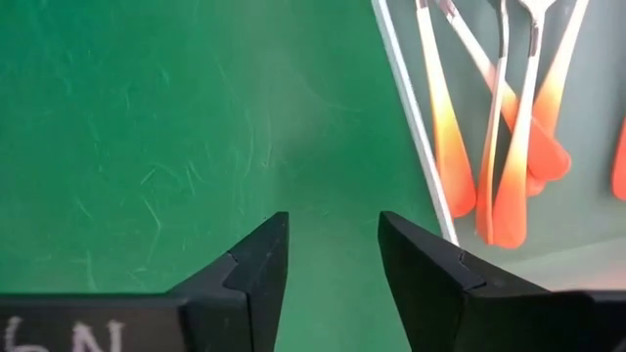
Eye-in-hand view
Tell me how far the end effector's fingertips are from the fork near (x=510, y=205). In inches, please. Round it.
4 in
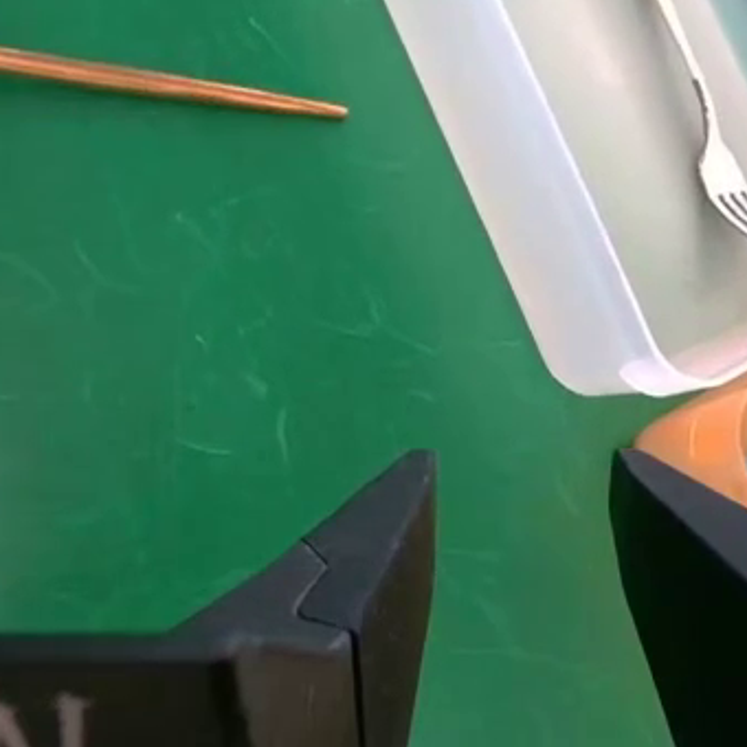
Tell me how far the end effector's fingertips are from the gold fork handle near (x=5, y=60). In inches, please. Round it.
8 in
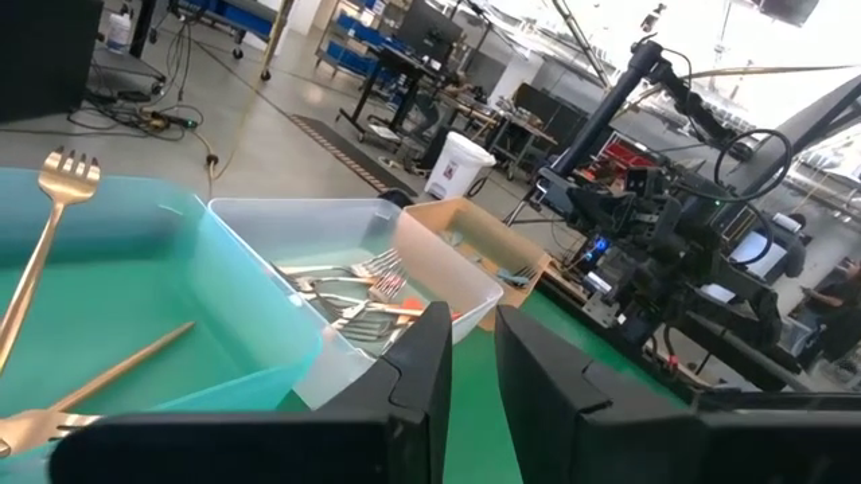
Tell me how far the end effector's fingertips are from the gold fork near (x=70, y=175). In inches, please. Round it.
11 in
